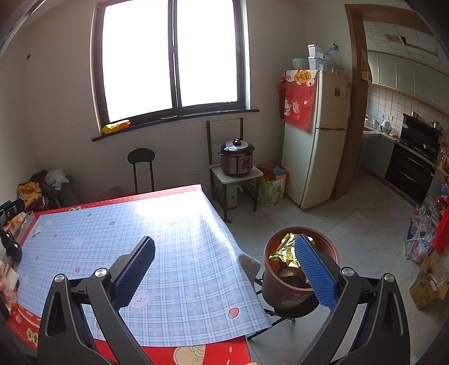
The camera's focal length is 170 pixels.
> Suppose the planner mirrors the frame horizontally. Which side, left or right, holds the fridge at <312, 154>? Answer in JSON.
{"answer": "left"}
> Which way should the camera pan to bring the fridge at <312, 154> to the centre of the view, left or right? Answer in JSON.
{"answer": "right"}
